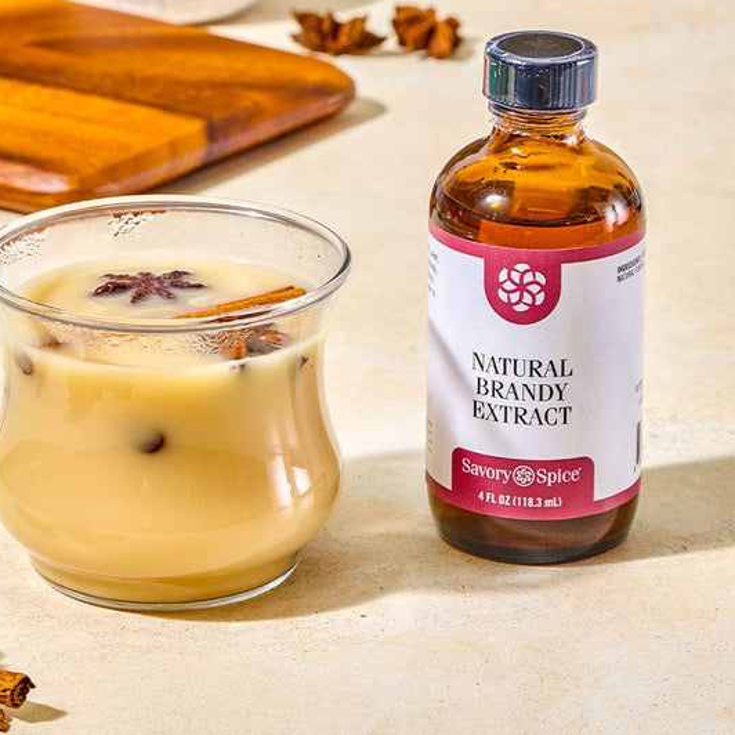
At its longest, the amber glass bottle measures roughly 4.7 inches.
At its longest, the black bottle cap measures roughly 0.9 inches.
From the image, the width of the amber glass bottle is estimated at 1.8 inches.
The distance from the camera to the cinnamon stick in mug at [247, 303] is 23.4 inches.
